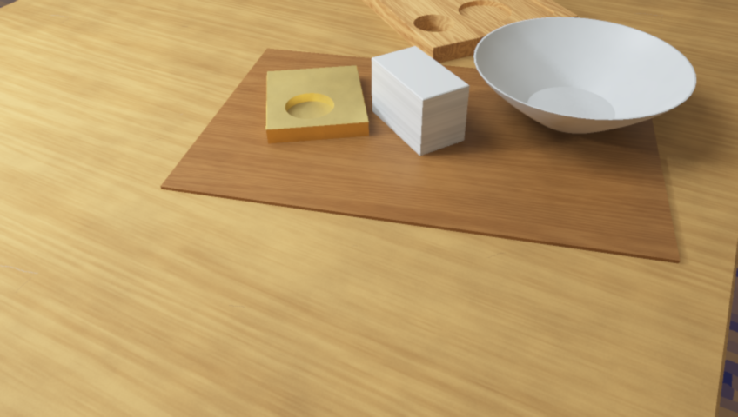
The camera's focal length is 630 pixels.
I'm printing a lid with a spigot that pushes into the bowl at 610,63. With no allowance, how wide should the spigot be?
6.2 inches
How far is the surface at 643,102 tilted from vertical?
50°
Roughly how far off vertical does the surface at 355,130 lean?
0°
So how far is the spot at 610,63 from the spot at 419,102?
7.5 inches
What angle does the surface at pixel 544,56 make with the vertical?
50°
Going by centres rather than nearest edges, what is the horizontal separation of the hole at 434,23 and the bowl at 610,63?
6.6 inches
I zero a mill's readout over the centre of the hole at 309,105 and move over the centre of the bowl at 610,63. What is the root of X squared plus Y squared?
8.1 inches
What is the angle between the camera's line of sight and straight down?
49°
